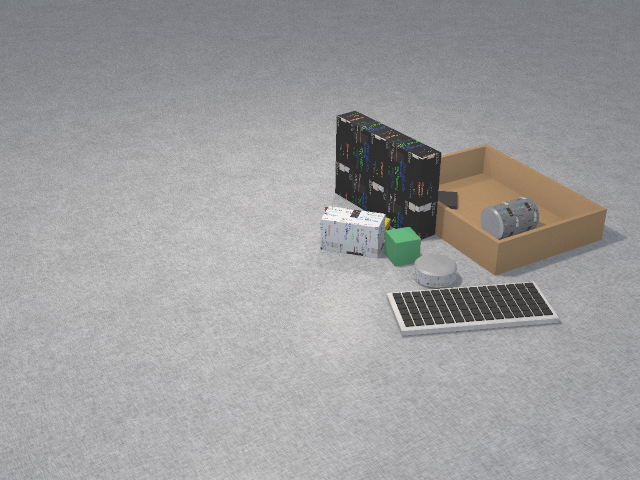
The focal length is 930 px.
Prompt: Tell me how far into the scene the box located at (387, 173) sits, measured from the camera.
Response: 2.02 m.

Prompt: Relative to the camera, is the spot at (166, 114) farther off than the block located at (402, 246)?
Response: Yep.

Prompt: How far is the spot at (355, 220) from where the picture was taken?
Response: 1.93 m.

